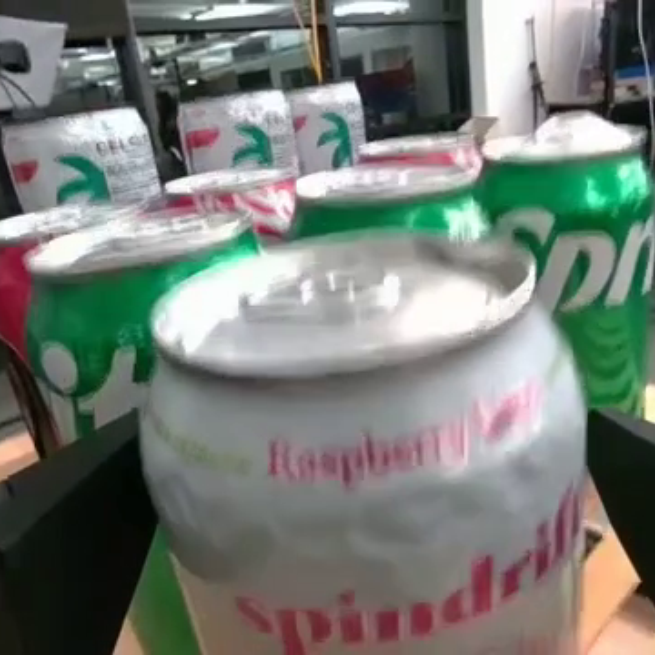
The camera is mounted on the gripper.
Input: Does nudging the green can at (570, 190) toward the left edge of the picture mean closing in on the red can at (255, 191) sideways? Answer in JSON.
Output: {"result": "yes"}
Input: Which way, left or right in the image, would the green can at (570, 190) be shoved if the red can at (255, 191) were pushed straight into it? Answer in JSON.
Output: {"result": "right"}
